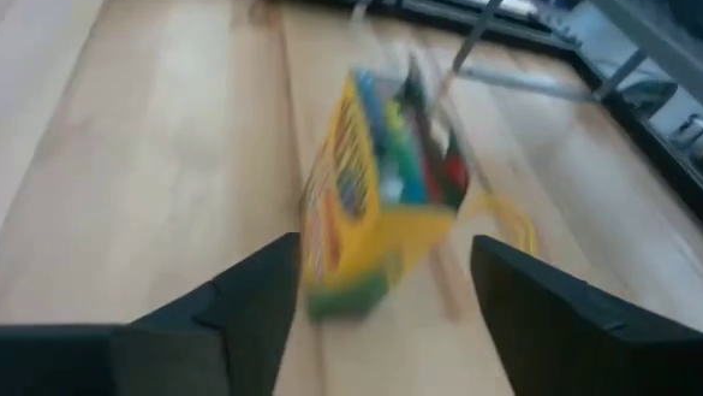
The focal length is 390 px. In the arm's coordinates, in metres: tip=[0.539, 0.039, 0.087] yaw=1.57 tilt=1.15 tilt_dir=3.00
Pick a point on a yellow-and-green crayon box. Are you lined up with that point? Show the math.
Yellow-and-green crayon box: pixel (386, 190)
Spot straight below the gripper: (317, 364)
Gap right in the picture ≈ -0.002 m
Gap up in the picture ≈ 0.021 m
Picture right, in the arm's axes = (cos(yaw), sin(yaw)) = (cos(1.57), sin(1.57)) = (0.001, 1.000)
Picture up, in the arm's axes = (-sin(yaw), cos(yaw)) = (-1.000, 0.001)
Move = gap right · picture right + gap up · picture up = -0.002 · (0.001, 1.000) + 0.021 · (-1.000, 0.001) = (-0.021, -0.002) m
New position = tip + move = (0.539, 0.039) + (-0.021, -0.002) = (0.518, 0.037) m
Length of the move = √((-0.021)² + (-0.002)²) = 0.021 m
Lined up (within 0.02 m)? 0.021 ≥ 0.02, so no
